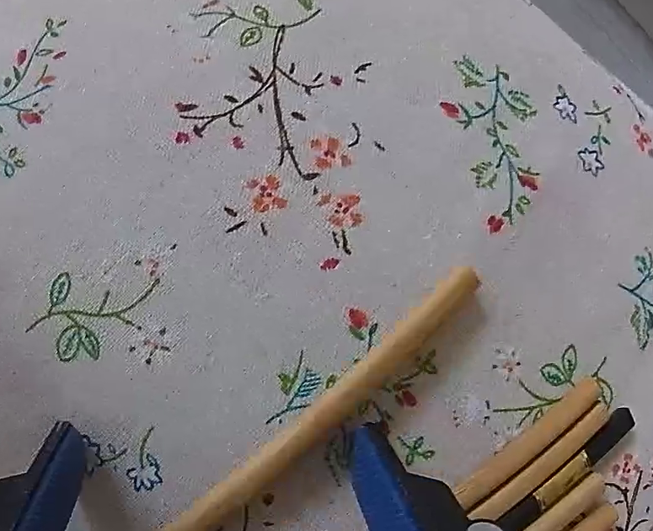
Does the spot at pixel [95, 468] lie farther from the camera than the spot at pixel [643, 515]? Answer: nope
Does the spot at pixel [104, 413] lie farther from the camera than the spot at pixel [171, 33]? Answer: nope
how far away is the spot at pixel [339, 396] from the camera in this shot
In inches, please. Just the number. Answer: 4.7
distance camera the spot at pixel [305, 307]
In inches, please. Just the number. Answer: 4.9
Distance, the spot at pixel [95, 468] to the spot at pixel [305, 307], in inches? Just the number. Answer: 2.5
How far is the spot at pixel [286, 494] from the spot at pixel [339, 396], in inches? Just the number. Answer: 1.1
